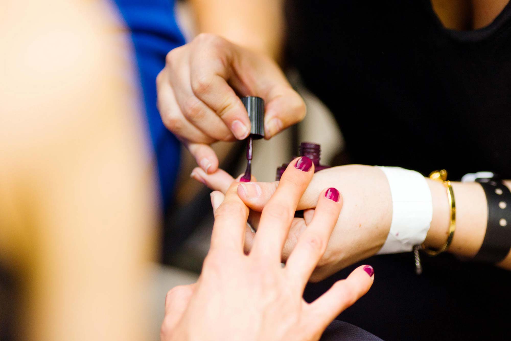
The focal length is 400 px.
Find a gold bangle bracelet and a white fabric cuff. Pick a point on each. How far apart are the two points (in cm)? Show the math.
Gold bangle bracelet: at (452, 206), depth ≈ 30.9 cm
White fabric cuff: at (407, 210), depth ≈ 30.4 cm
Offset across the image ≈ 3.7 cm
Depth offset = 30.9 - 30.4 = 0.5 cm
Distance = √(offset across the image² + depth offset²) = √(3.7² + 0.5²) = 3.7 cm
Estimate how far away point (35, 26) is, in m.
0.304
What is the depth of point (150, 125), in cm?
35.2
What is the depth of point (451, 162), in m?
0.395
